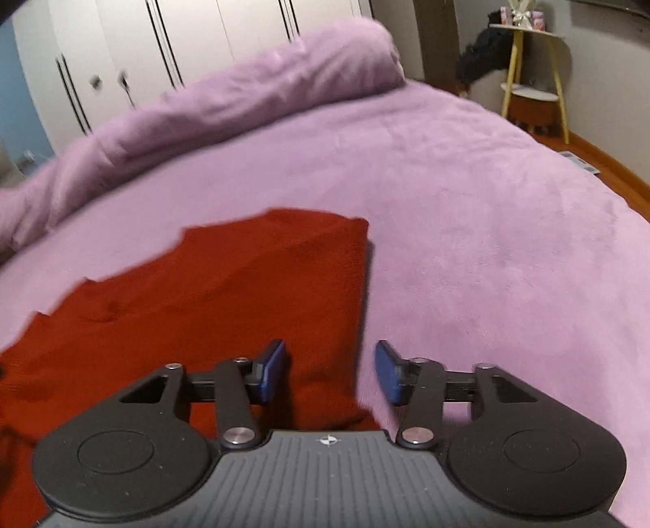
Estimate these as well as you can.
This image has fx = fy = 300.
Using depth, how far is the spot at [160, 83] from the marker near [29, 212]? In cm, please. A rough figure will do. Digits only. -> can't see any marker
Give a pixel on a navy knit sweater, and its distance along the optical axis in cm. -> navy knit sweater not visible
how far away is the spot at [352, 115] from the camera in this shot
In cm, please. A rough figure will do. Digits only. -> 50
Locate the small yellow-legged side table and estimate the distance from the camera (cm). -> [533, 68], 123 cm
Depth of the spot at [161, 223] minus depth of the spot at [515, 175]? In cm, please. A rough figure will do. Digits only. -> 11
